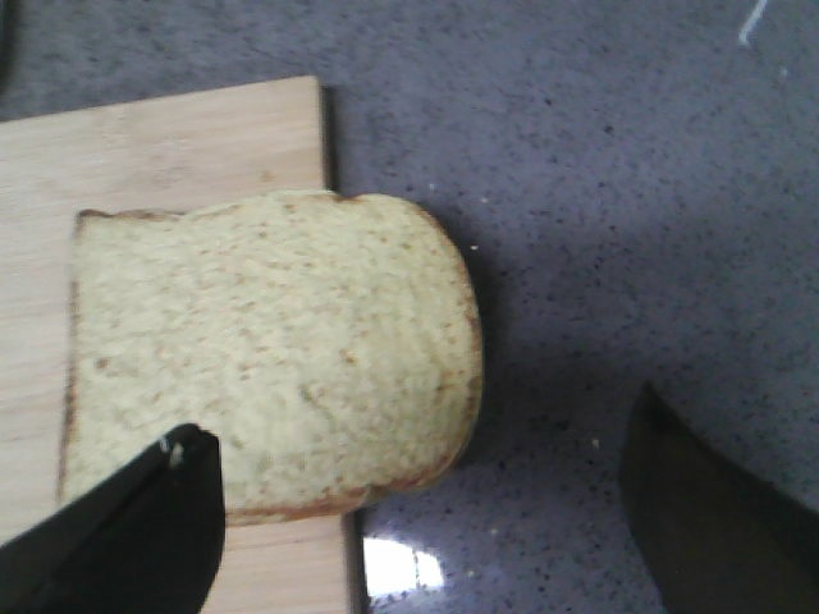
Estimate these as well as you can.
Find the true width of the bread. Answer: 15.5 cm
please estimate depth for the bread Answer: 22.5 cm
